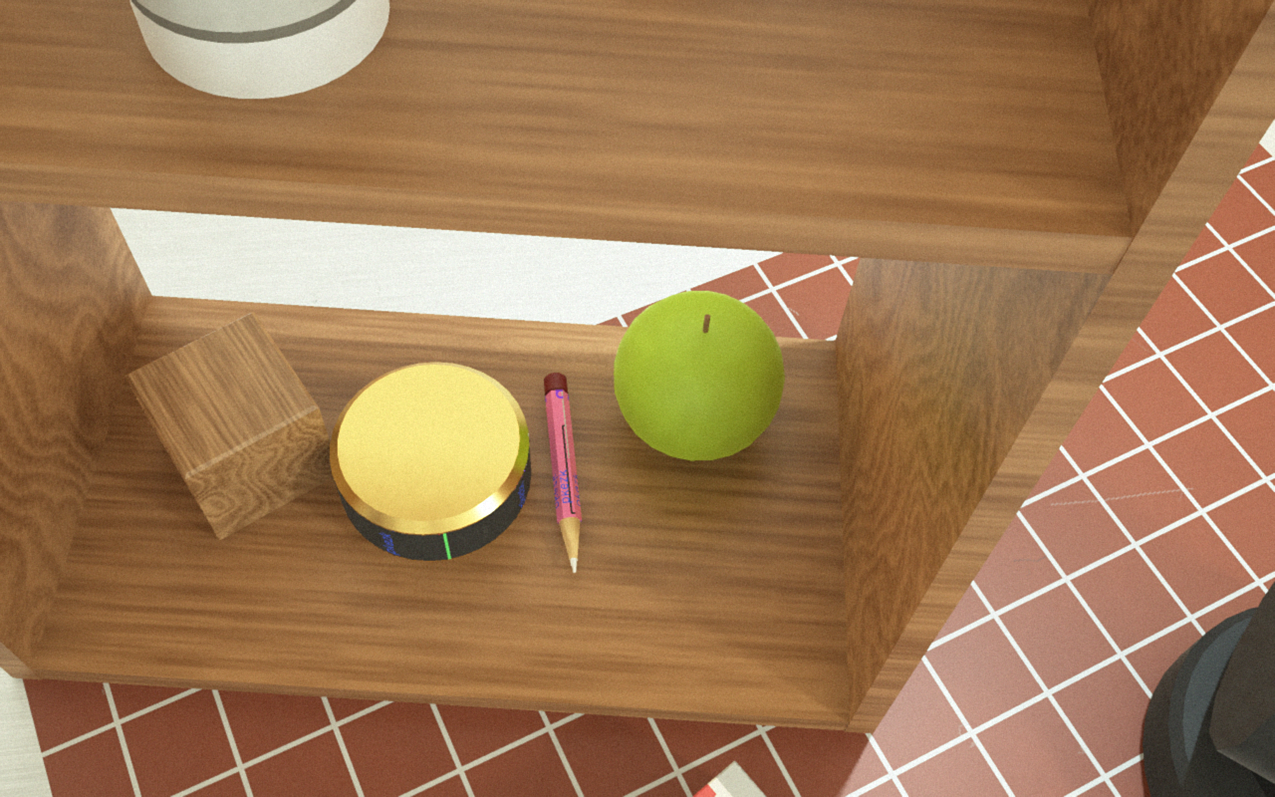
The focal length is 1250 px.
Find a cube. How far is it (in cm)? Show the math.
Pixel: (235, 423)
Opposite edges: (192, 341), (284, 503)
Size in the image = √((284 − 192)² + (503 − 341)²) = 186 px
Physical size ≈ 8.0 cm
Depth = focal length × physical size / size in the image = 1250 × 8.0 / 186 = 53.8 cm
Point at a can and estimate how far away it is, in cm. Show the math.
Pixel: (431, 461)
Opposite edges: (423, 362), (437, 560)
Size in the image = √((437 − 423)² + (560 − 362)²) = 198 px
Physical size ≈ 8.8 cm
Depth = focal length × physical size / size in the image = 1250 × 8.8 / 198 = 55.6 cm
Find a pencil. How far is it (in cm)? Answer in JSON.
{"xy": [563, 462], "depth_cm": 55.9}
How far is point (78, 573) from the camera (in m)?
0.533
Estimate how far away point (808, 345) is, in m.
0.611
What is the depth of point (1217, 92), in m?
0.217
